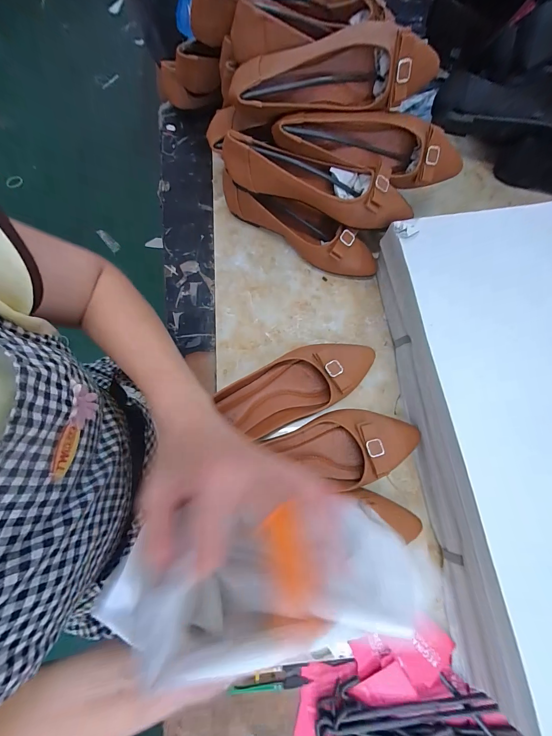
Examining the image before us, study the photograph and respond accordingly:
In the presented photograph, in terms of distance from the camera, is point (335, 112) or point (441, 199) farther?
point (441, 199)

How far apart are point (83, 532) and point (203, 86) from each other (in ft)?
2.24

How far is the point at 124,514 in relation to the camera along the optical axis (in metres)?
0.34

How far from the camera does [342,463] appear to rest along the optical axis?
389 millimetres

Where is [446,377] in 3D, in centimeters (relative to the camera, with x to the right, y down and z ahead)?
(22.6, 1.2, 38.7)

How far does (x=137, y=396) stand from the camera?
17.84 inches

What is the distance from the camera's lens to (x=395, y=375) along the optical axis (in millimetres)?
434

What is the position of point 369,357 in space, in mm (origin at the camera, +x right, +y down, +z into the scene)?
(131, -16, 408)

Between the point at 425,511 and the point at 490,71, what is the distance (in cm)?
73.1

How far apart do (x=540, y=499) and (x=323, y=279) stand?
393mm

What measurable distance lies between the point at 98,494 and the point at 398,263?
435mm

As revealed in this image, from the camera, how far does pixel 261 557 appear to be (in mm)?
212

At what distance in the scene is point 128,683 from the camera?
0.22m

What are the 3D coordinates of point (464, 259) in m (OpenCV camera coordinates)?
(0.247, -0.143, 0.380)

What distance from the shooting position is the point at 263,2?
1.188 feet

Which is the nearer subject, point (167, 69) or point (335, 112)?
point (335, 112)

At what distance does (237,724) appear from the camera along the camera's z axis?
13.35 inches

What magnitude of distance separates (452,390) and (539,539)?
175mm

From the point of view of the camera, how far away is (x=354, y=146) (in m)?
0.41

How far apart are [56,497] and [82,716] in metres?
0.16
